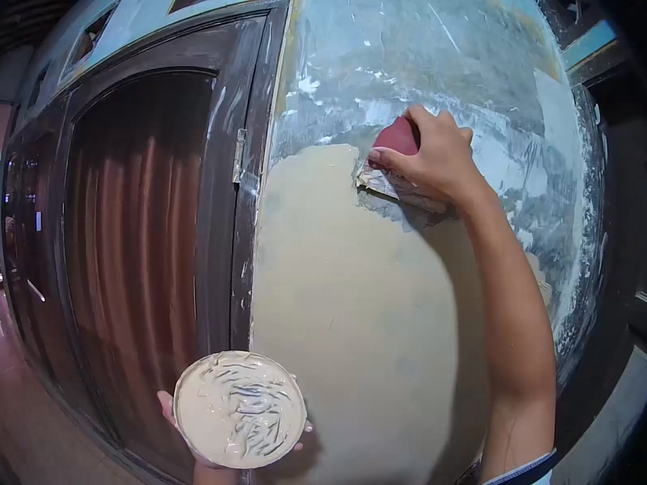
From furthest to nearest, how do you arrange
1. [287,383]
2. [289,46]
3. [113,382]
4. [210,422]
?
[113,382]
[289,46]
[287,383]
[210,422]

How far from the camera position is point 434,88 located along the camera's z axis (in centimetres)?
28.5

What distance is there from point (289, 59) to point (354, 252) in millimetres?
309

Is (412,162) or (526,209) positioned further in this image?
(526,209)

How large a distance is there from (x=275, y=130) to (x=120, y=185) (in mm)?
690

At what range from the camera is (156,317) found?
65.8 centimetres

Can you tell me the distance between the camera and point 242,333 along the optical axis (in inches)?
14.61

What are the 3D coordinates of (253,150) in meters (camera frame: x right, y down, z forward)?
(-0.097, -0.133, 0.330)

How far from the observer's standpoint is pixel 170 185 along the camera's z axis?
621 millimetres

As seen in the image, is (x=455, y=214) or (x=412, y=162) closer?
(x=412, y=162)

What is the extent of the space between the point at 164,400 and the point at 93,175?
0.905m

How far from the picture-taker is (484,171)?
11.60 inches

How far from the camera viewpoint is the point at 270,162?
1.077ft

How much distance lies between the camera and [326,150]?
317 mm

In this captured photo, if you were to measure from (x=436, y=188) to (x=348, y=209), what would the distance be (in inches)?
4.79

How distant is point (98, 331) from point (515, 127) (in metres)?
1.451

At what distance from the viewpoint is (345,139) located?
0.312 metres

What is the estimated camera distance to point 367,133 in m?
0.308

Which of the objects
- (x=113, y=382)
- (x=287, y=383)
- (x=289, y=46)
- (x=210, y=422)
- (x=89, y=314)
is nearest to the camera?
(x=210, y=422)

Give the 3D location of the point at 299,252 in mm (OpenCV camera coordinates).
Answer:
(-33, 13, 340)

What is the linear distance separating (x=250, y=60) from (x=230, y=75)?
43mm

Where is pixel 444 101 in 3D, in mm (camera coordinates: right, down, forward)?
(181, -201, 285)

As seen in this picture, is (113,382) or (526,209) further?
(113,382)
